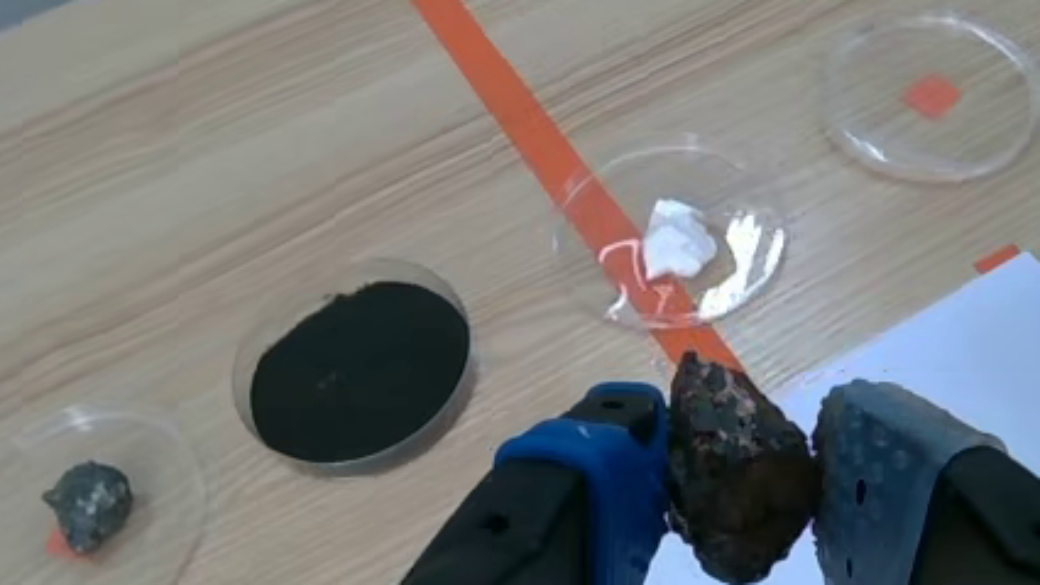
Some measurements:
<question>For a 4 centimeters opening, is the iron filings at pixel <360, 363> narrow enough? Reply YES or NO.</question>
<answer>NO</answer>
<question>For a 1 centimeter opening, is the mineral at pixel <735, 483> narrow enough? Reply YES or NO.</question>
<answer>NO</answer>
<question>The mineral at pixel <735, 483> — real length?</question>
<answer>3.2 centimeters</answer>
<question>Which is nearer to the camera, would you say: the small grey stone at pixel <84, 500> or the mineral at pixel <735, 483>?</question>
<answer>the mineral</answer>
